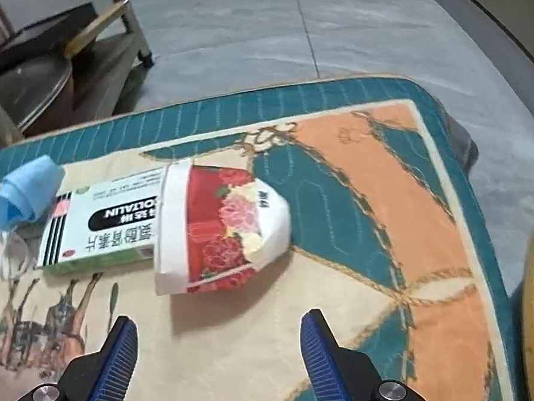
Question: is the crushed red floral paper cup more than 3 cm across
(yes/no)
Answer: Yes.

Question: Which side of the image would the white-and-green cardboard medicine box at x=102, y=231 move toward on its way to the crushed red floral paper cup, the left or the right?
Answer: Right.

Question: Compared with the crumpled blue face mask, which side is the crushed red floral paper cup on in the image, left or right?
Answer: Right.

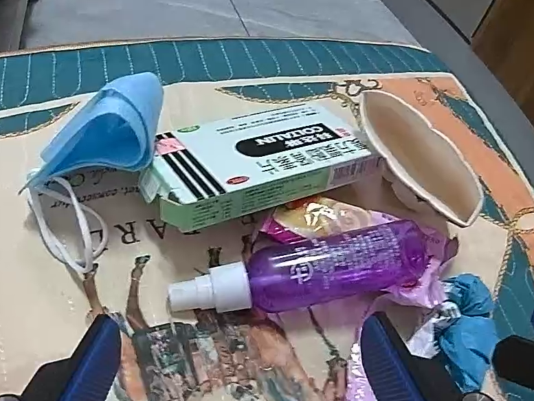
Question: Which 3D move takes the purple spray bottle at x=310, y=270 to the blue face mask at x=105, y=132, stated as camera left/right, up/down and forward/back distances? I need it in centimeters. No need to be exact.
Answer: 9 cm left, 6 cm up, 1 cm back.

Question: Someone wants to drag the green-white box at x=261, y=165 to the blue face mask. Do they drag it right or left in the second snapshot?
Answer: Left.

